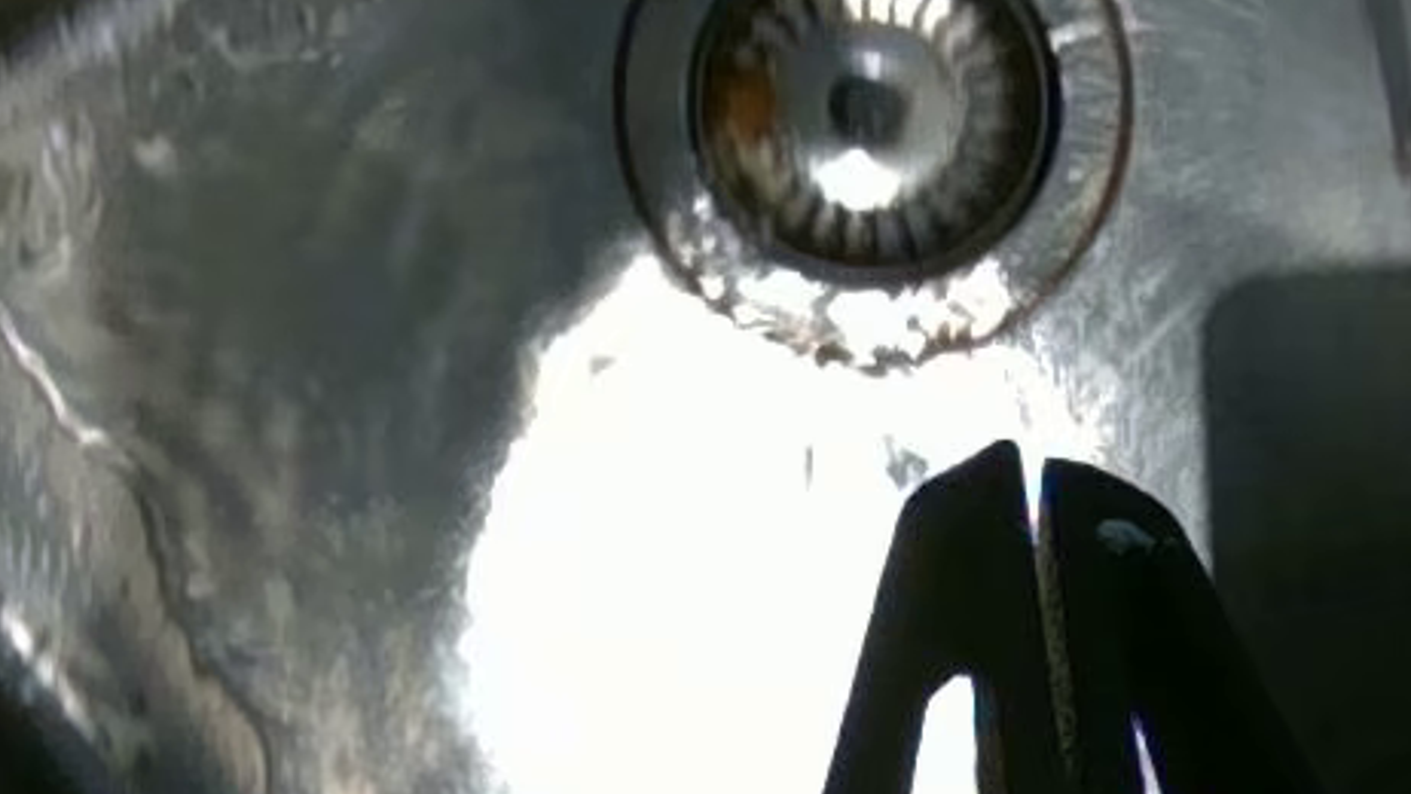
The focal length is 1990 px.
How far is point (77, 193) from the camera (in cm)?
41.0
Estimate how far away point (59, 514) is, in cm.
42.1
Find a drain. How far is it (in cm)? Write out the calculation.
Location: (865, 56)
Edges: (621, 102), (1125, 102)
Size in the image = 1125 - 621 = 504 px
Actual size: about 10.9 cm
Depth = focal length * actual size / size in the image = 1990 * 10.9 / 504 = 43.0 cm
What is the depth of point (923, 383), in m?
0.444
